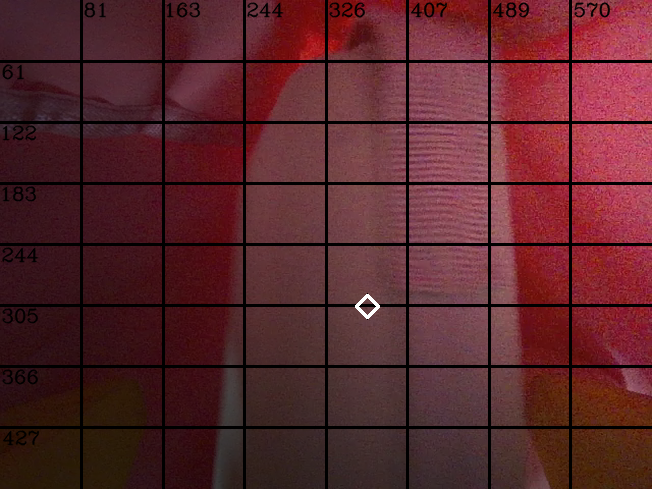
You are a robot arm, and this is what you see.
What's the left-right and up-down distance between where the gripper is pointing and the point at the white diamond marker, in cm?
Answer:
right 0.6 centimeters, up 3.0 centimeters
